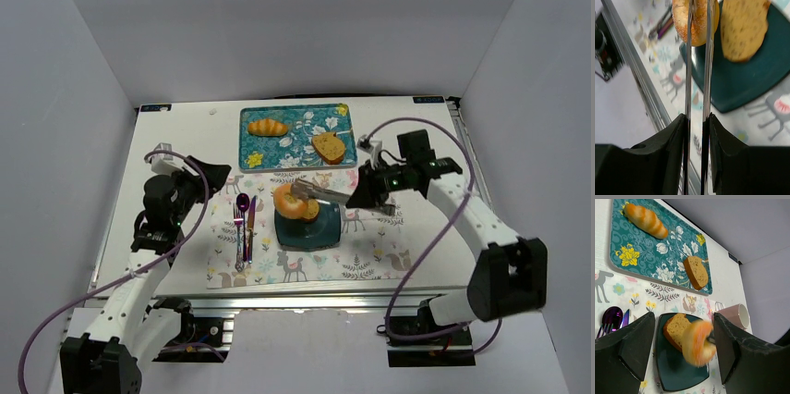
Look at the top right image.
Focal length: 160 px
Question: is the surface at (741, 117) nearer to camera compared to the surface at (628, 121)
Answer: Yep

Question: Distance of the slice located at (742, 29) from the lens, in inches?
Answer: I'd say 10.0 inches.

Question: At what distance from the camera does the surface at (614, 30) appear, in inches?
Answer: 20.1 inches, roughly.

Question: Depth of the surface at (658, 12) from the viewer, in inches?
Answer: Around 16.0 inches.

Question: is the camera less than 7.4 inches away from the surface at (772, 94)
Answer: Nope

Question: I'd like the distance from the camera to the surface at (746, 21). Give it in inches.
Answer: About 9.8 inches from the camera.

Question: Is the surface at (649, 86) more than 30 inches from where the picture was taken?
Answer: Nope

